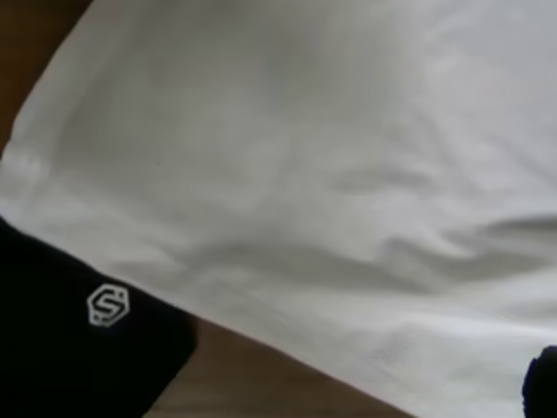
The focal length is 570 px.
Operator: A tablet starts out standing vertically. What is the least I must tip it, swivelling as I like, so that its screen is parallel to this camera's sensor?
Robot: 82 degrees
